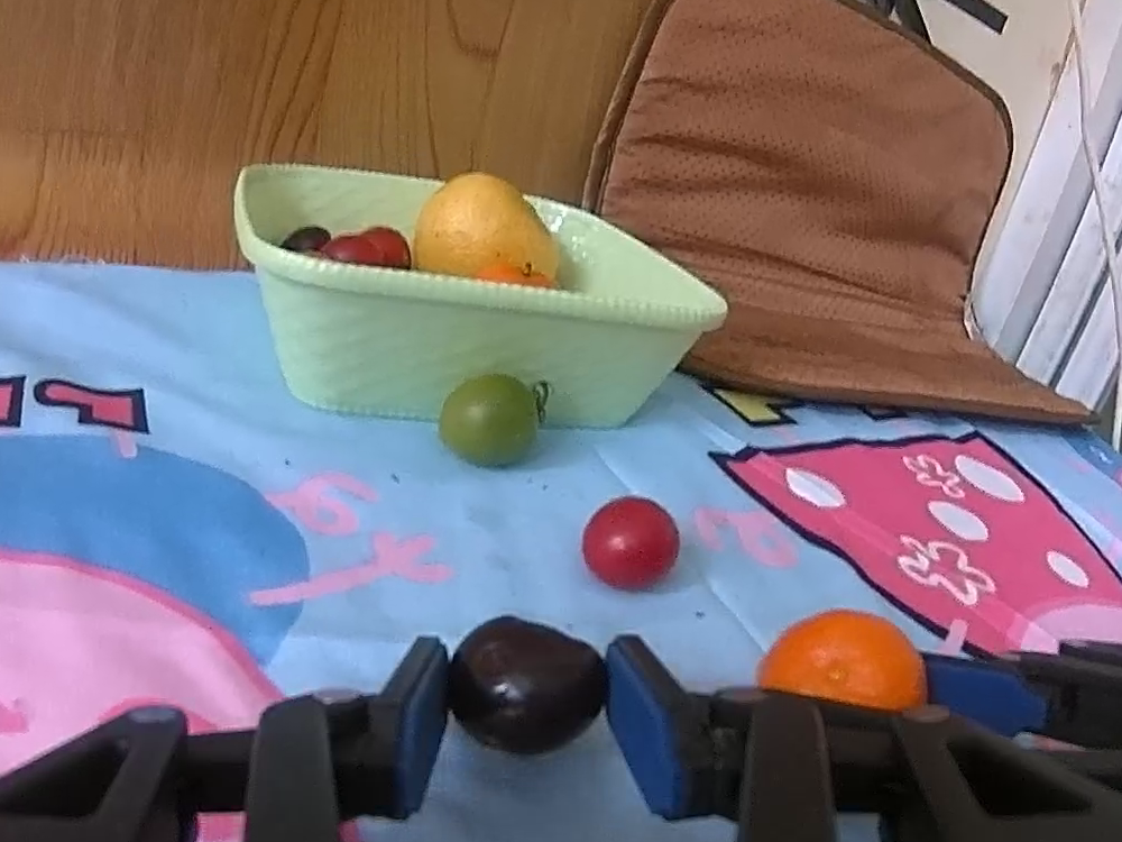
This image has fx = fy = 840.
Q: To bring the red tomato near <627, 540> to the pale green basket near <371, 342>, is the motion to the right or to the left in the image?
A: Left
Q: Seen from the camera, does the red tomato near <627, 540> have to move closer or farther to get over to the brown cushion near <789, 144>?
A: Farther
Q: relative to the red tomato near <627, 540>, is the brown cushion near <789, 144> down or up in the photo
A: Up
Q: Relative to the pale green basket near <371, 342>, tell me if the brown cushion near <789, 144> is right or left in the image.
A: Right
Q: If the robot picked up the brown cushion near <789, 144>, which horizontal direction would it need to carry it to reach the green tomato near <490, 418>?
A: Left
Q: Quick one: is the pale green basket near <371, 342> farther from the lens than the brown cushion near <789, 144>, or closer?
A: Closer
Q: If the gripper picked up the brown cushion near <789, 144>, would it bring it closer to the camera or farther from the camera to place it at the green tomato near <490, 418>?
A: Closer
